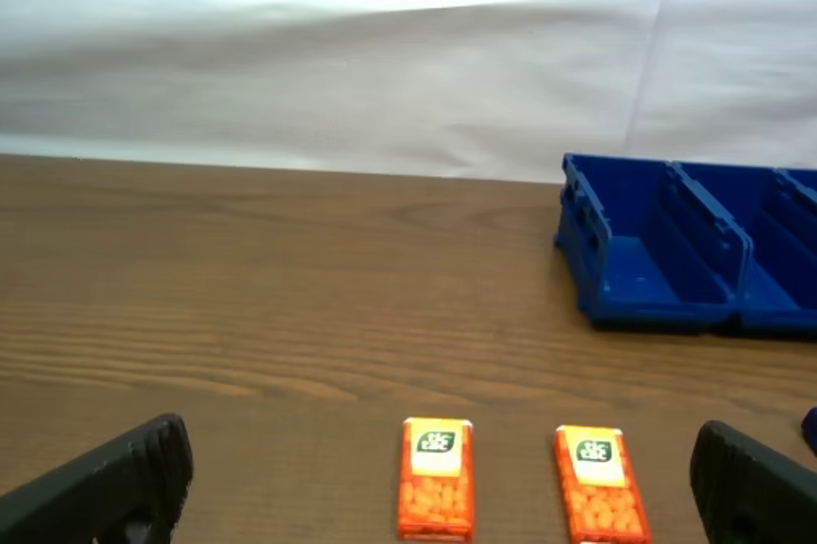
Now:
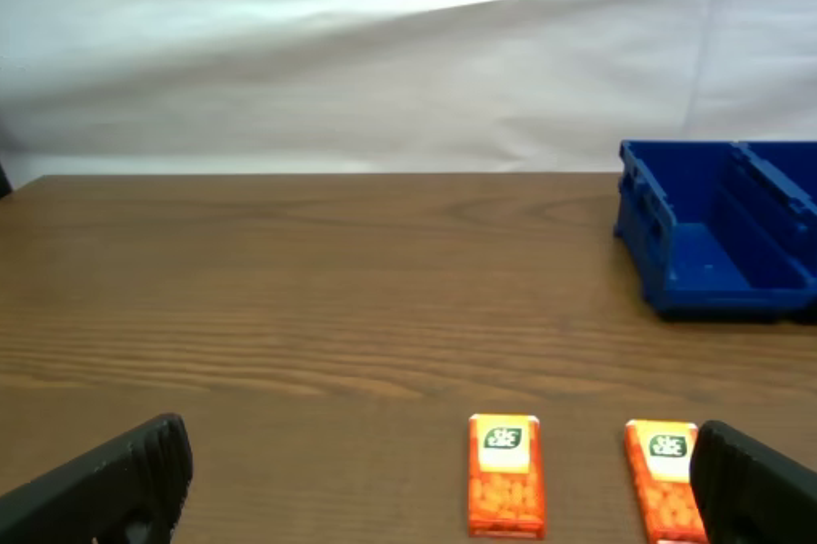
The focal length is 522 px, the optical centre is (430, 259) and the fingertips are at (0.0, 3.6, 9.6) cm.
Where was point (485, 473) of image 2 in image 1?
[417, 476]
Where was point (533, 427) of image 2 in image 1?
[466, 431]
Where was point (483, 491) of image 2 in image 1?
[414, 495]
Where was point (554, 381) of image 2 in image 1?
[489, 386]
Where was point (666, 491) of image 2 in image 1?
[591, 495]
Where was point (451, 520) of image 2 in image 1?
[381, 524]
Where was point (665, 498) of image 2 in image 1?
[589, 501]
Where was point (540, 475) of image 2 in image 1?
[470, 479]
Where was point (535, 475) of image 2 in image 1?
[466, 479]
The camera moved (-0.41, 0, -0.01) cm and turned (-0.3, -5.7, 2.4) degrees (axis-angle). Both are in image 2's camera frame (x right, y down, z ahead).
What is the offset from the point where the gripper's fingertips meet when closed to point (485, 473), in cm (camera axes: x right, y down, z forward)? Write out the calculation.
In image 1: (417, 476)
Lens distortion: small
Without the rotation = (417, 476) rotated by (0.3, 5.7, -2.4) degrees = (478, 473)
Disparity in x = 478 - 485 = -7 px, too small to triangulate
Depth by eye: about 26.2 cm
Right of the camera = (x - centre x) * depth / focal length = (485 - 430) * 26.2 / 522 = 2.8 cm
Down from the camera = (y - centre y) * depth / focal length = (473 - 259) * 26.2 / 522 = 10.7 cm
Offset = (right, down, depth) - fingertips = (2.8, 10.7, 26.2) - (0.0, 3.6, 9.6) = (2.8, 7.1, 16.6) cm
Would the fingertips close on that exact spot? no
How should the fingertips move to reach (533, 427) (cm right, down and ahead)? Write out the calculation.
In image 1: (466, 431)
Lens distortion: small
Without the rotation = (466, 431) rotated by (0.3, 5.7, -2.4) degrees = (526, 427)
Disparity in x = 526 - 533 = -7 px, too small to triangulate
Depth by eye: about 28.1 cm
Right of the camera = (x - centre x) * depth / focal length = (533 - 430) * 28.1 / 522 = 5.5 cm
Down from the camera = (y - centre y) * depth / focal length = (427 - 259) * 28.1 / 522 = 9.0 cm
Offset = (right, down, depth) - fingertips = (5.5, 9.0, 28.1) - (0.0, 3.6, 9.6) = (5.5, 5.4, 18.5) cm
Would the fingertips close on that exact spot? no
